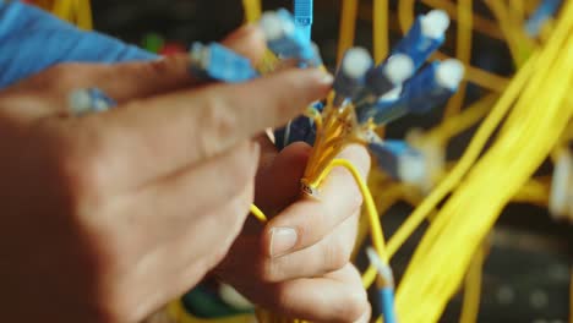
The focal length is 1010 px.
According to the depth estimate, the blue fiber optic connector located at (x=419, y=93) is 37 centimetres from the camera.
